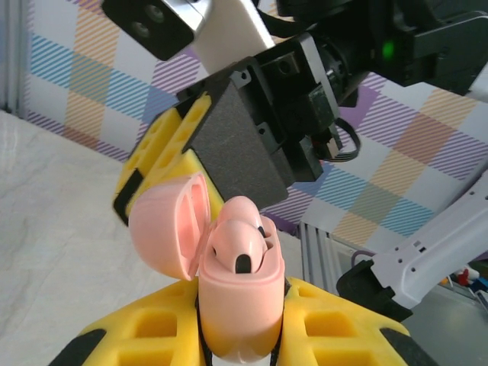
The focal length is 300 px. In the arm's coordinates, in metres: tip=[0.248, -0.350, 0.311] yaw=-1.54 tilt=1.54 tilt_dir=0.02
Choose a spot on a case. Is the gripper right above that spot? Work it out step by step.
Case: pixel (240, 301)
Where the gripper would land: (242, 297)
Offset right in the picture ≈ -0.010 m
Offset up in the picture ≈ -0.023 m
Picture right, in the arm's axes = (cos(yaw), sin(yaw)) = (cos(-1.54), sin(-1.54)) = (0.031, -1.000)
Picture up, in the arm's axes = (-sin(yaw), cos(yaw)) = (1.000, 0.031)
Move = offset right * picture right + offset up * picture up = -0.010 * (0.031, -1.000) + (-0.023) * (1.000, 0.031) = (-0.023, 0.009) m
New position = tip + move = (0.248, -0.350) + (-0.023, 0.009) = (0.225, -0.341) m
Length of the move = sqrt((-0.023)^2 + 0.009^2) = 0.025 m
Lined up (within 0.02 m)? 0.025 >= 0.02, so no
